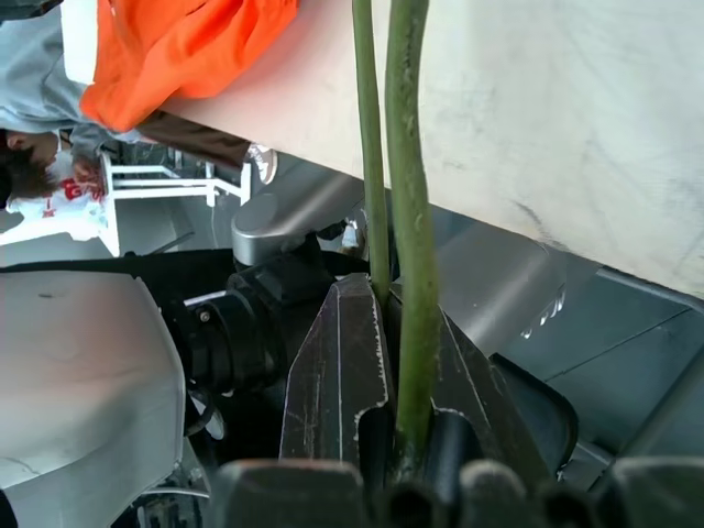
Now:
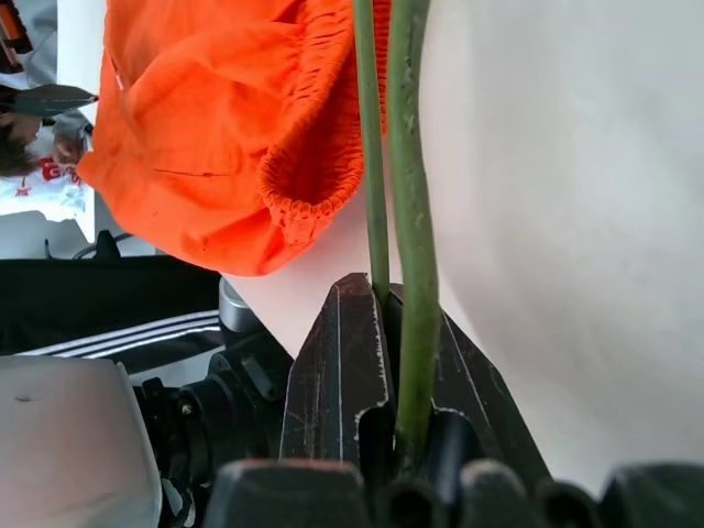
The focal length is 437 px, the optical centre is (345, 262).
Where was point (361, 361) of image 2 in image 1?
on the gripper
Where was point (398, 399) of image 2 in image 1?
on the gripper
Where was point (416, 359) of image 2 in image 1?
on the gripper
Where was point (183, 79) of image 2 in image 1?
out of view
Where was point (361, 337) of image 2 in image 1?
on the gripper
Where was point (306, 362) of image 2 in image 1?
on the gripper
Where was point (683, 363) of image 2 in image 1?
out of view
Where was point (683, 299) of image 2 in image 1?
out of view
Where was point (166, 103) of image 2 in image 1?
out of view
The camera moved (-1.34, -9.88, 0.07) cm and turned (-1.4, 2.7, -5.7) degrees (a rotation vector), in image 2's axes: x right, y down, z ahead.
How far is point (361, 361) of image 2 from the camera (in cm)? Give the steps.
Same point in image 1: it moves with the camera, so can't triangulate
Estimated depth ≈ 6.3 cm
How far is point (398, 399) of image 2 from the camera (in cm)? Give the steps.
Same point in image 1: it moves with the camera, so can't triangulate
Estimated depth ≈ 6.1 cm
